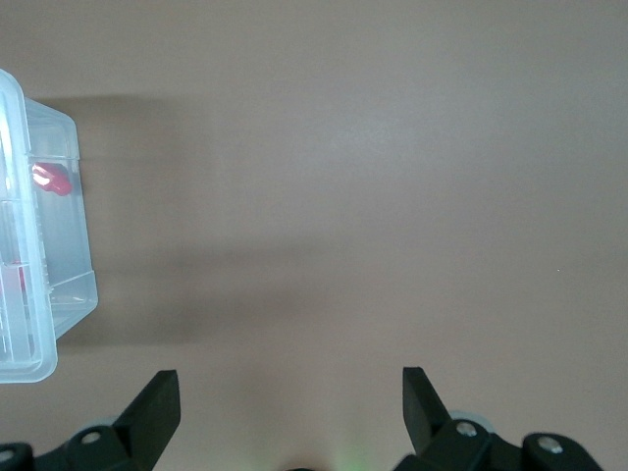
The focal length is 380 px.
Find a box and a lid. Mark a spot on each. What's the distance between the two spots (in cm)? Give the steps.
Box: pixel (40, 264), depth ≈ 46.4 cm
Lid: pixel (26, 328), depth ≈ 47.8 cm
Offset across the image ≈ 8.7 cm
Depth offset = 47.8 - 46.4 = 1.4 cm
Distance = √(offset across the image² + depth offset²) = √(8.7² + 1.4²) = 8.8 cm
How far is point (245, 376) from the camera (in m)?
0.68
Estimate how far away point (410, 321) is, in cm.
66.3
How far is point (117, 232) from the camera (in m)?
0.65
